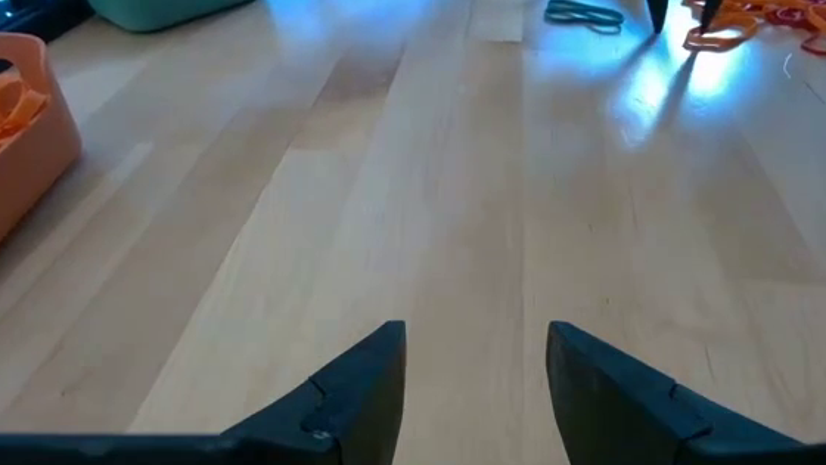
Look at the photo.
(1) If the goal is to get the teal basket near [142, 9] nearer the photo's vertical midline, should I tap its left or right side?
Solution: left
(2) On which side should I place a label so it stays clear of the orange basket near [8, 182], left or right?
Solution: right
